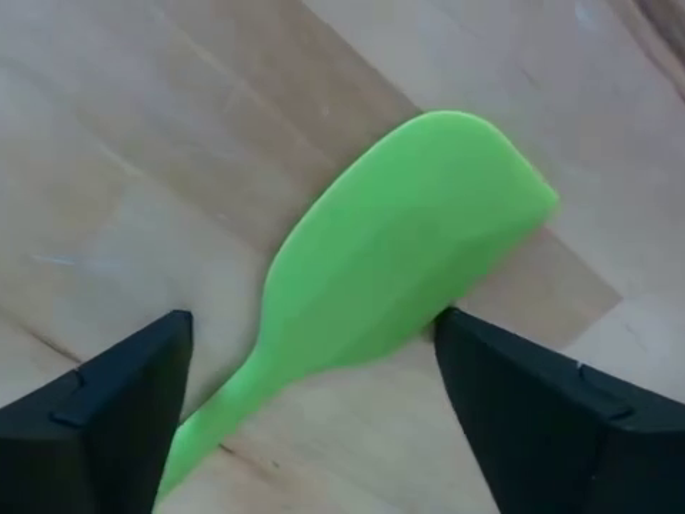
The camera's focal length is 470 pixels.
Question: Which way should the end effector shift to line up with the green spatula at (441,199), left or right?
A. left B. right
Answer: B

